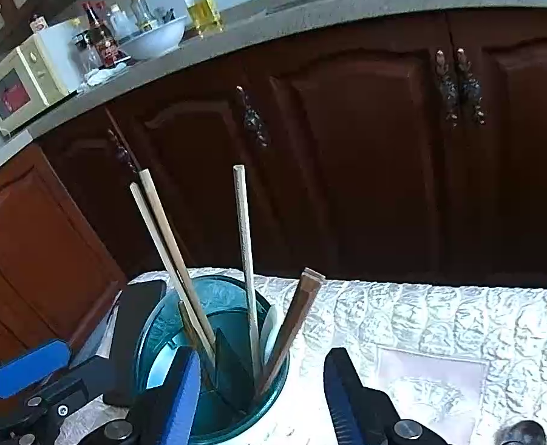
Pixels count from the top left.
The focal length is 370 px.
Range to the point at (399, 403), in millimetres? 281
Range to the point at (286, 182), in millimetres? 854
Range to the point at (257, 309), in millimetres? 254
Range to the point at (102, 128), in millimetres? 915
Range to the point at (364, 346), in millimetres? 316
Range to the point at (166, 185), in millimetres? 985
